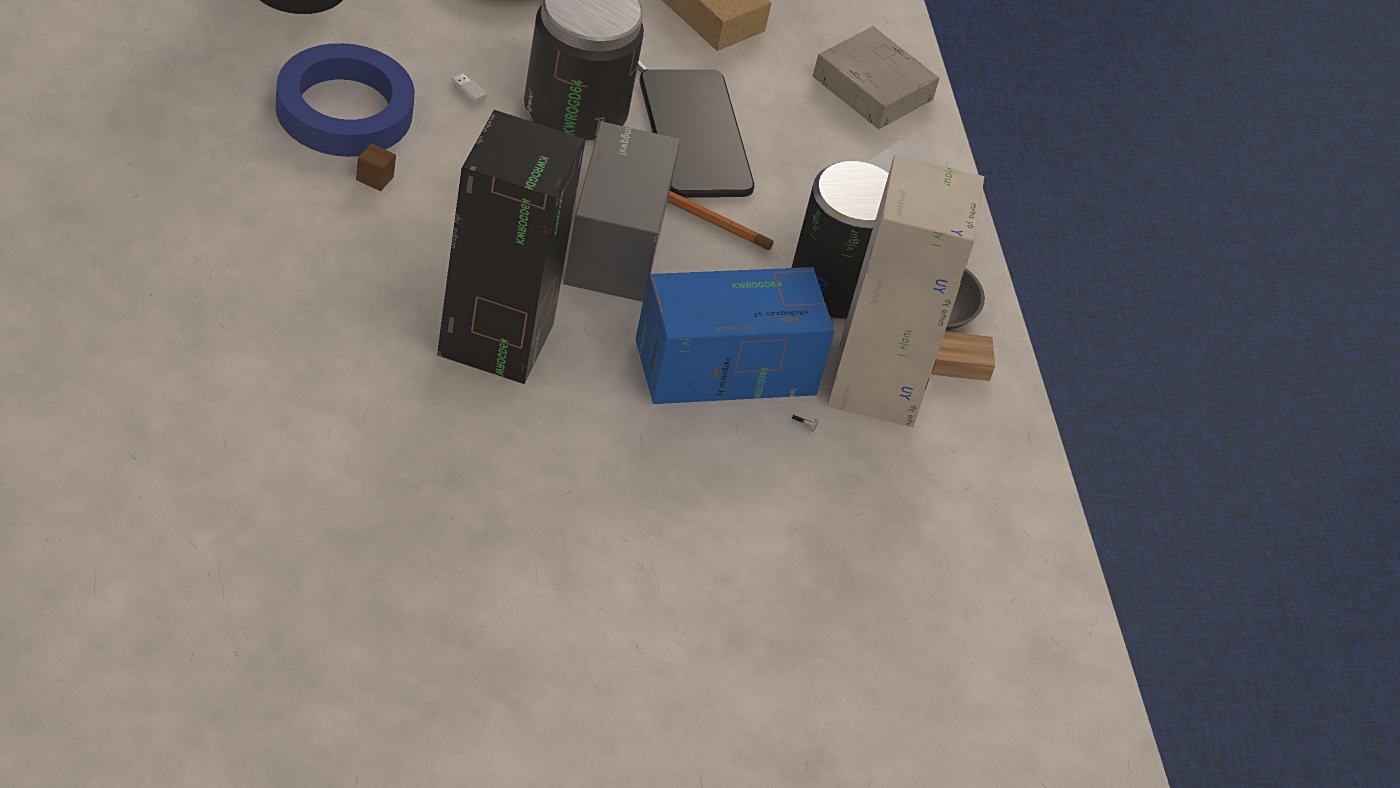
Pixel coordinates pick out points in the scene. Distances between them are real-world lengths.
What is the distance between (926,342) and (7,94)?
0.771 metres

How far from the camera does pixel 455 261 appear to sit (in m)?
1.984

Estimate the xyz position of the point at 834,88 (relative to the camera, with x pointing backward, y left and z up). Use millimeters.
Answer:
(-2339, -116, 264)

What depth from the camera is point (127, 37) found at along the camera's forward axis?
2247mm

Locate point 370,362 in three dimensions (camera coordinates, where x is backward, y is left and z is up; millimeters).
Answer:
(-2045, 249, 24)

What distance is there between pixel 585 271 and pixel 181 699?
50.1 cm

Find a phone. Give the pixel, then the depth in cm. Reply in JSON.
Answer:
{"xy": [699, 130], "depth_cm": 227.1}

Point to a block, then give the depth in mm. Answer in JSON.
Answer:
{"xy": [375, 167], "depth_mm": 2155}

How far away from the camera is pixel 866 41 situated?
235.7 centimetres

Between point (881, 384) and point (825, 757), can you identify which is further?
point (881, 384)

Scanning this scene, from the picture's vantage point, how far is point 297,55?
7.315 ft

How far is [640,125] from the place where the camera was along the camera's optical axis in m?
2.276

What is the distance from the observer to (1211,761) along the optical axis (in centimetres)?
300.0

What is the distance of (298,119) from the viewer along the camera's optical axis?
7.147ft

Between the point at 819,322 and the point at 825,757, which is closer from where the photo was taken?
the point at 825,757

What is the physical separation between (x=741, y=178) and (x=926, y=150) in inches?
7.02

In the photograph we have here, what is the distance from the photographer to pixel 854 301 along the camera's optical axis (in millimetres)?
2060

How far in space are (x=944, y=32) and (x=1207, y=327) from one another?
0.615 meters

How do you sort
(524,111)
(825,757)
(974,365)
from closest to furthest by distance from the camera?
(825,757)
(974,365)
(524,111)
